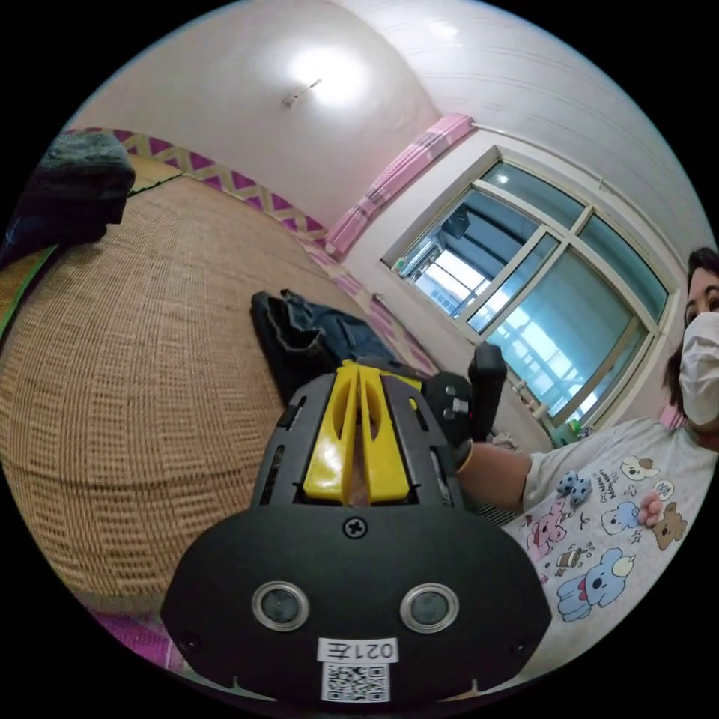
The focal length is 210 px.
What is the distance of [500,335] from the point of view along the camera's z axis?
1.297m

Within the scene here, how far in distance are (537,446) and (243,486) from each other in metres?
1.499

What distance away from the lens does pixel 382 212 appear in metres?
1.657

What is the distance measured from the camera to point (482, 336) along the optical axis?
1.306 meters

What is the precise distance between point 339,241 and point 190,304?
1870mm

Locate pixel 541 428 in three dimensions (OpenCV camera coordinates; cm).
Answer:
(109.3, 38.9, 99.3)

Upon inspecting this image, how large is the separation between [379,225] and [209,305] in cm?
187.7

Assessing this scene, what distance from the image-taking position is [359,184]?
5.236ft

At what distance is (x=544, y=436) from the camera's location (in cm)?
97.2

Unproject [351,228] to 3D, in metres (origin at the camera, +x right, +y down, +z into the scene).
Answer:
(-0.124, -1.258, 1.700)

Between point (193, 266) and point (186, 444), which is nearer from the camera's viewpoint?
point (186, 444)

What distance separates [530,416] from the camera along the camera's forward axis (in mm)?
1038

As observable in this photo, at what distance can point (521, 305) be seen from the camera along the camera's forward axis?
1214mm

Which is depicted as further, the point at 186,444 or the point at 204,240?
the point at 204,240

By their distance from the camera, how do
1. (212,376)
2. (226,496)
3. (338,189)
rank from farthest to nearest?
(338,189)
(212,376)
(226,496)

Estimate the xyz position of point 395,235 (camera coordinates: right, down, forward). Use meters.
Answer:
(0.262, -1.107, 1.585)

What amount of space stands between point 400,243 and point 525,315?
1.142m

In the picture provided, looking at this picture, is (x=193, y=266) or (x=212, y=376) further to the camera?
(x=193, y=266)

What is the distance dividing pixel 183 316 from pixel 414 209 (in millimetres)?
1934

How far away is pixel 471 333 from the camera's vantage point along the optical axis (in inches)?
52.03

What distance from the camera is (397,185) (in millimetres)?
1504

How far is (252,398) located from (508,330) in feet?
5.170

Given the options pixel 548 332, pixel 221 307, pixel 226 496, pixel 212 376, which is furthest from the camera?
pixel 548 332
